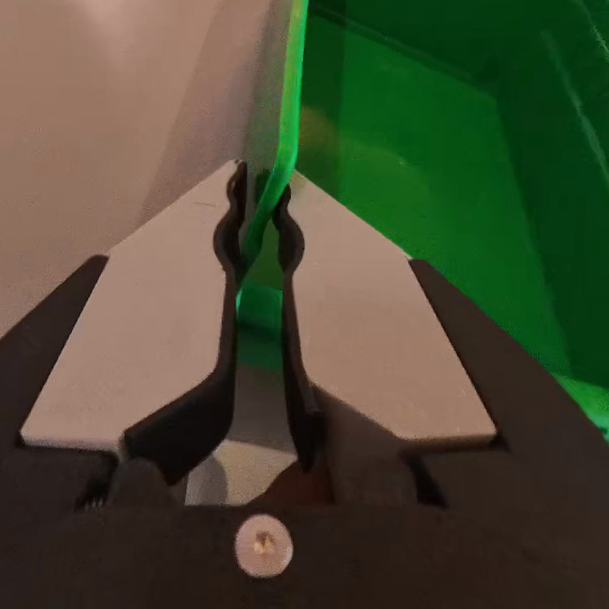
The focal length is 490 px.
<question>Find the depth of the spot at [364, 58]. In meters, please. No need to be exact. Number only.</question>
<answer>0.31</answer>
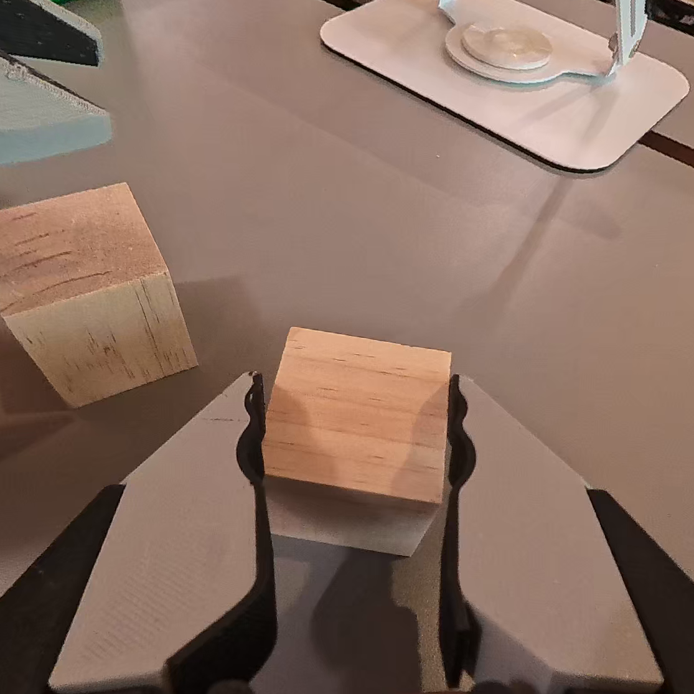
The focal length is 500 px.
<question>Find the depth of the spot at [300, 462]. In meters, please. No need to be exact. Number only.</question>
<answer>0.13</answer>
